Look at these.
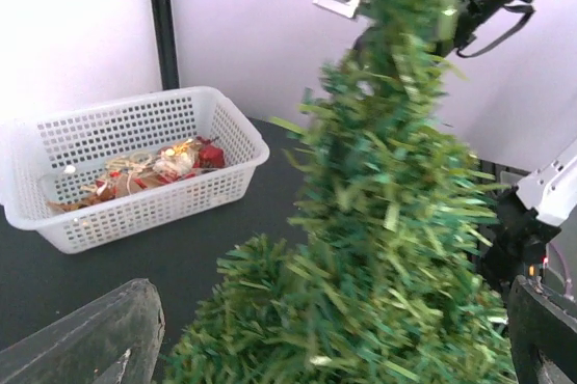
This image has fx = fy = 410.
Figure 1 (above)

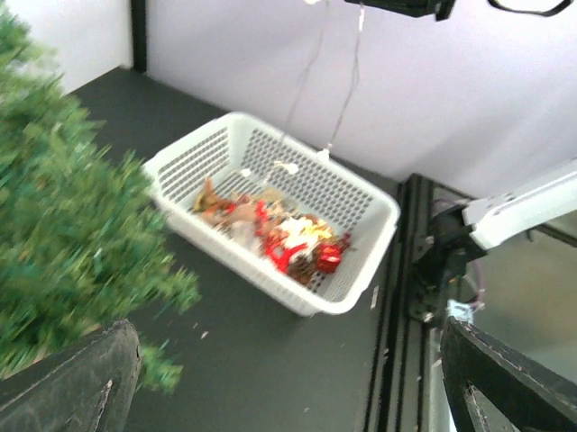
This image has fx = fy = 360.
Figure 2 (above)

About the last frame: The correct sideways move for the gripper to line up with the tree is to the left.
